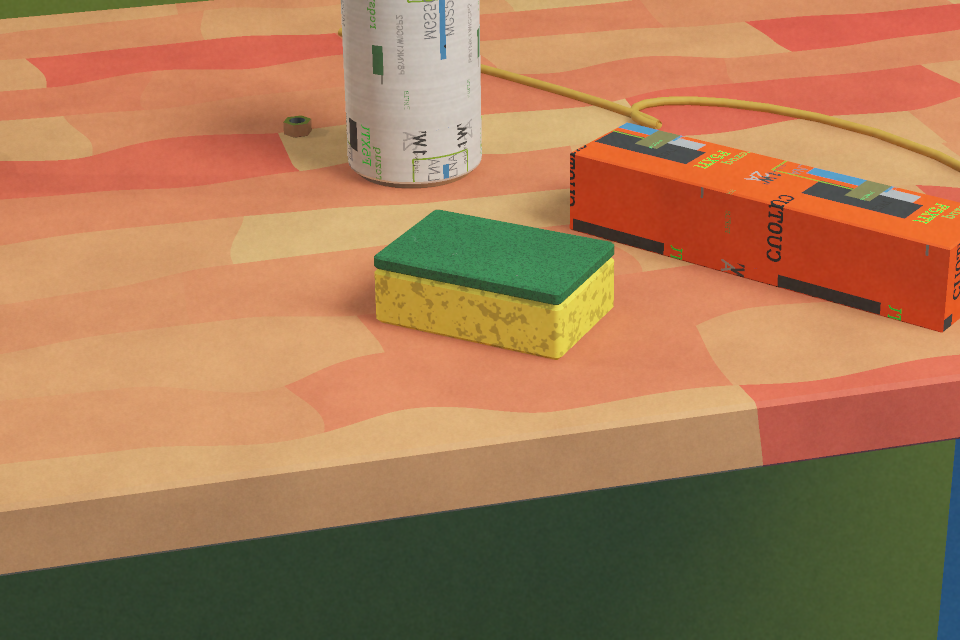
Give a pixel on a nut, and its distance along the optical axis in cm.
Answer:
(297, 126), 109.5 cm

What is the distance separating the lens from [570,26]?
1252mm

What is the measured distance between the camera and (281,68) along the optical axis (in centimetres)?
119.4

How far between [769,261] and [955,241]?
8.6cm

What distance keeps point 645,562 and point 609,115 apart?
0.737m

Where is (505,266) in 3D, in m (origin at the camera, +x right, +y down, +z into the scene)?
(0.010, -0.022, 0.877)

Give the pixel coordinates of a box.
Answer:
(772, 222)

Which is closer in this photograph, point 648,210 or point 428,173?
point 648,210

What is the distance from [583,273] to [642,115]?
0.834ft

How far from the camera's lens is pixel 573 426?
819mm

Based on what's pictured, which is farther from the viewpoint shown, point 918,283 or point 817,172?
point 817,172

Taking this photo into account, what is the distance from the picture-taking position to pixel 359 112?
3.362ft

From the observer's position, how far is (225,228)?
3.262 ft

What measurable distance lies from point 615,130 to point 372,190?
0.124 metres

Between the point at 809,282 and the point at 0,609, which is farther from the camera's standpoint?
the point at 0,609

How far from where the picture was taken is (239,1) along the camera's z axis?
4.283 feet

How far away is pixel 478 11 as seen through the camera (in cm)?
102.0

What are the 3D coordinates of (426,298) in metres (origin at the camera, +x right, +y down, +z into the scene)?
(-0.022, -0.009, 0.884)

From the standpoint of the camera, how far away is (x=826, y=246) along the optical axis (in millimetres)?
904
